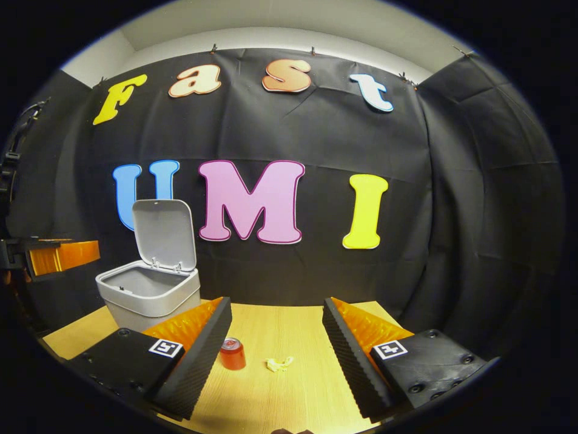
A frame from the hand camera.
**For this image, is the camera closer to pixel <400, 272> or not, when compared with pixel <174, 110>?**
No.

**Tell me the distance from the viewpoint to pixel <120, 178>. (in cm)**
~51.7 cm.

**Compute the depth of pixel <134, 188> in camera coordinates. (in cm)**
~53.4 cm.

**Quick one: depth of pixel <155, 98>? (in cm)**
~51.4 cm.

